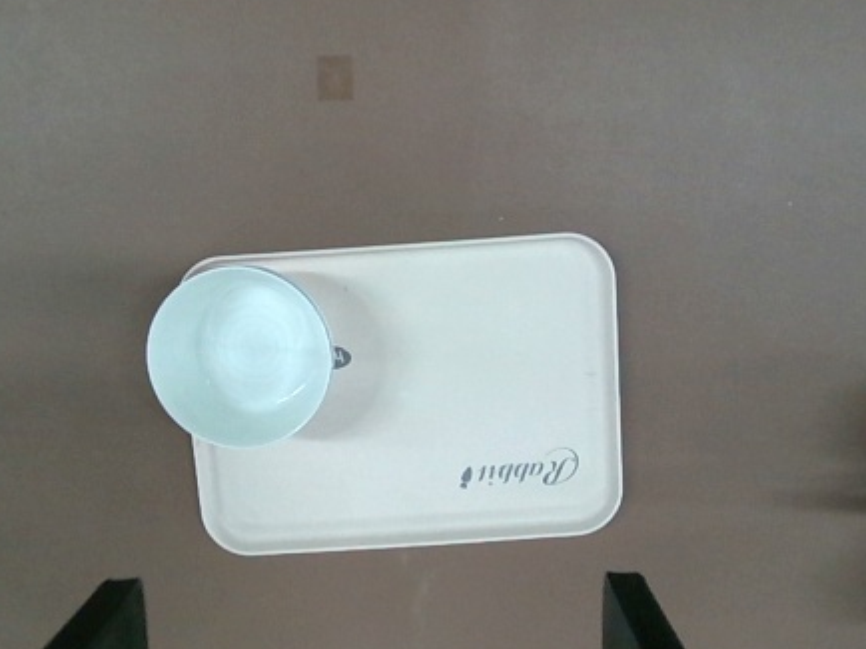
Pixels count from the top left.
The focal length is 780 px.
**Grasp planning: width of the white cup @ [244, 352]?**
about 12.1 cm

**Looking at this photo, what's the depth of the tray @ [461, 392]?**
about 55.8 cm

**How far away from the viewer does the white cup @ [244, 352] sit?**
about 54.3 cm

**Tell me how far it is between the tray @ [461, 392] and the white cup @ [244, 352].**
about 15.7 cm

